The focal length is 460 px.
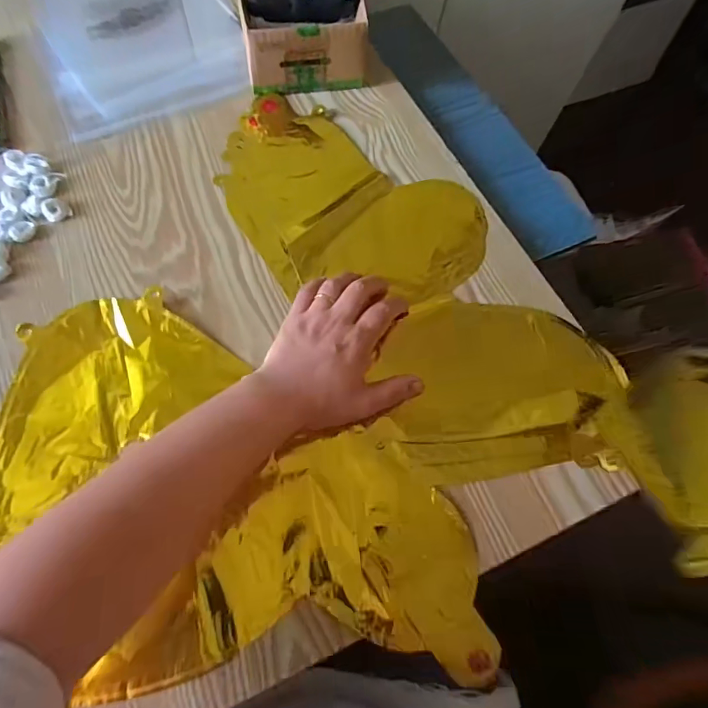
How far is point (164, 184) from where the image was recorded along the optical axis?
1.468 feet

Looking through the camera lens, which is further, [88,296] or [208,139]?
[208,139]

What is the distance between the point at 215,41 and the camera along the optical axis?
0.529 m

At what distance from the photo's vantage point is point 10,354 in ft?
1.200

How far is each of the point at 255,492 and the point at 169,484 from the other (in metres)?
0.063

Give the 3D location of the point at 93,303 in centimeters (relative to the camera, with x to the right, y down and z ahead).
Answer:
(-22.4, -4.4, 38.0)

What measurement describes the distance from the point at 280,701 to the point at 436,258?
0.441 m

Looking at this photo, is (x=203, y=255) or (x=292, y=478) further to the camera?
(x=203, y=255)

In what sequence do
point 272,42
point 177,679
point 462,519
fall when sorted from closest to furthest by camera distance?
point 177,679, point 462,519, point 272,42

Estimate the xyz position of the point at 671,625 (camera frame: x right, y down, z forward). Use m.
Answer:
(0.420, 0.361, 0.649)

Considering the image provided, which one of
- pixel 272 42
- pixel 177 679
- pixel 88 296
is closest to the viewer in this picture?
pixel 177 679

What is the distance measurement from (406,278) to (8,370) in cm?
34.8

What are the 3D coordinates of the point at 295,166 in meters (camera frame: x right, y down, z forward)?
(-0.061, -0.193, 0.466)

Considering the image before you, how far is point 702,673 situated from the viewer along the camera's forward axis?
0.614 metres

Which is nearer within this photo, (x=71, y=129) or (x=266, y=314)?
(x=266, y=314)

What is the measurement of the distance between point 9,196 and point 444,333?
1.401 ft

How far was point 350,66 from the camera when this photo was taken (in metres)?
0.488

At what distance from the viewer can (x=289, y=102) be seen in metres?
0.495

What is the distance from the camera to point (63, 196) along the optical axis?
0.425 metres

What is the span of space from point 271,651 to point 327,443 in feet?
0.464

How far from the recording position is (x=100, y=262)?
405 millimetres

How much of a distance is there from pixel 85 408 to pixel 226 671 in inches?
8.49

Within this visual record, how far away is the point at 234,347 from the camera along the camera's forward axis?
38.2cm
